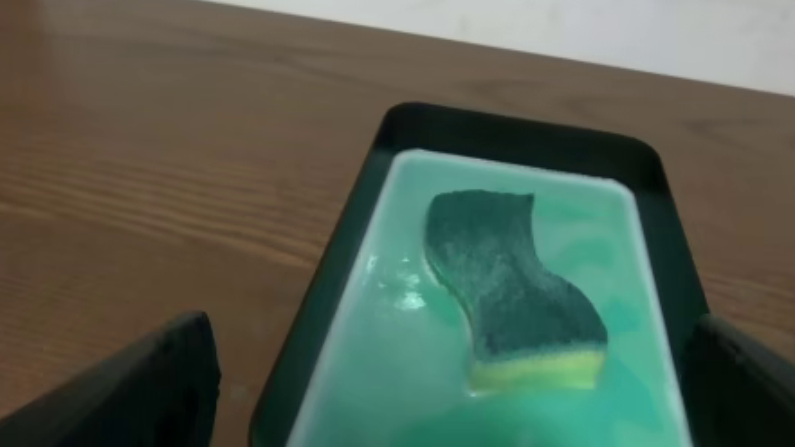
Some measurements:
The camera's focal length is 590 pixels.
Q: What lateral offset do the fingertips have to make up to be aligned with the dark green sponge at 538,325?
A: 4.0 centimetres to the right
Q: After going 20 centimetres forward, am I still short of the dark green sponge at 538,325?
A: nope
